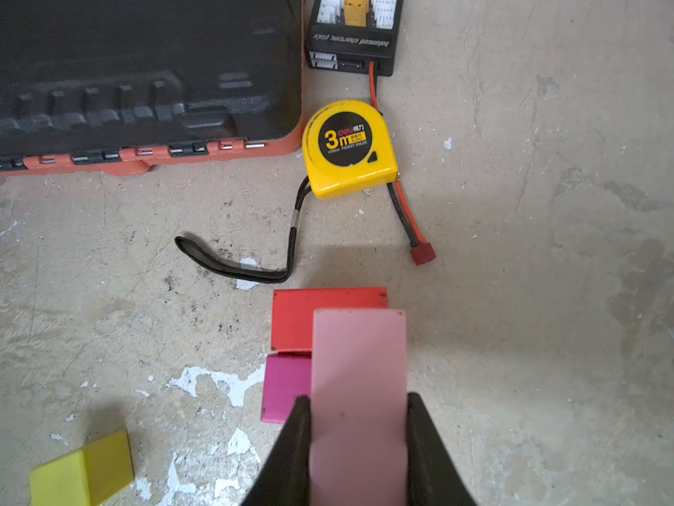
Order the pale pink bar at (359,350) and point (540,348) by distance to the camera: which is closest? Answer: pale pink bar at (359,350)
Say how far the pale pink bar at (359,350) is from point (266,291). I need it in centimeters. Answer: 11.9
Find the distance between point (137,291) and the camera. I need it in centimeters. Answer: 20.7
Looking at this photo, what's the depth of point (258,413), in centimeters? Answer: 18.2
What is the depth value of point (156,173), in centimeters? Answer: 22.4
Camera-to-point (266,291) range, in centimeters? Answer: 19.7
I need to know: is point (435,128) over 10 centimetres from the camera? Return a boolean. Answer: True
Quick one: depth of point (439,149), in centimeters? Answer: 20.1
